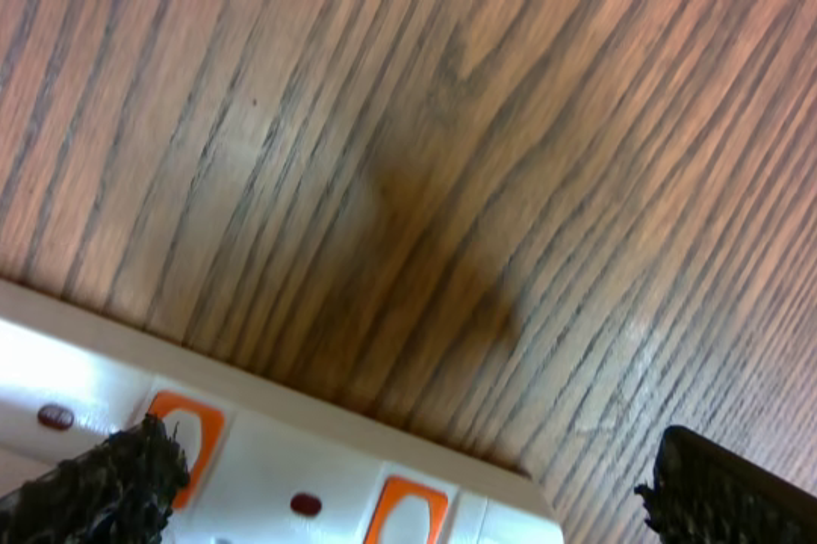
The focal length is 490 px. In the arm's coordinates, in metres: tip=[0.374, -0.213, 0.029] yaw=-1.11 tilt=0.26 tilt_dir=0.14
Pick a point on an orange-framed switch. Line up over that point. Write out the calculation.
Orange-framed switch: at (170, 402)
Going straight down, the gripper lands at: (408, 378)
Offset right in the image: about -0.053 m
Offset up in the image: about 0.004 m
Image right, in the arm's axes = (cos(yaw), sin(yaw)) = (cos(-1.11), sin(-1.11)) = (0.445, -0.896)
Image up, in the arm's axes = (-sin(yaw), cos(yaw)) = (0.896, 0.445)
Move = offset right * image right + offset up * image up = -0.053 * (0.445, -0.896) + 0.004 * (0.896, 0.445) = (-0.020, 0.049) m
New position = tip + move = (0.374, -0.213) + (-0.020, 0.049) = (0.354, -0.164) m
Length of the move = sqrt((-0.020)^2 + 0.049^2) = 0.053 m
Lined up to begin with (within 0.02 m)? 0.053 >= 0.02, so no
